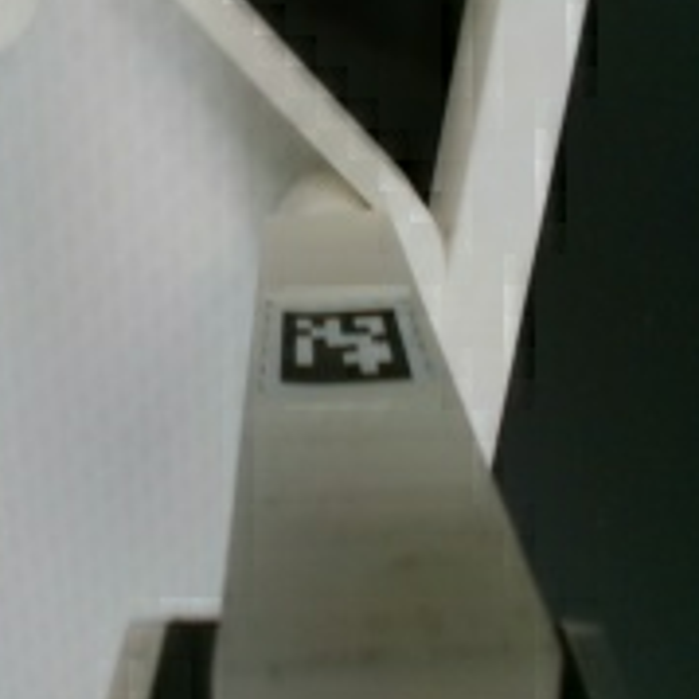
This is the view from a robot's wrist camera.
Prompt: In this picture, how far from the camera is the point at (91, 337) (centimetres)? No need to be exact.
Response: About 18 centimetres.

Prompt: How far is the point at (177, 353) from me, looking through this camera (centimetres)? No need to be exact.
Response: Close to 18 centimetres.

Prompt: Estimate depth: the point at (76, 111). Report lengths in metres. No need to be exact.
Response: The point at (76, 111) sits about 0.17 metres away.

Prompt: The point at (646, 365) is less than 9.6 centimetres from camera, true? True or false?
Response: False.

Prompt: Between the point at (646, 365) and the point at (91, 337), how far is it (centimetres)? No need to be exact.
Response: I'd say 17 centimetres.

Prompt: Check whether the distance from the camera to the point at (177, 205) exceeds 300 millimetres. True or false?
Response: False.

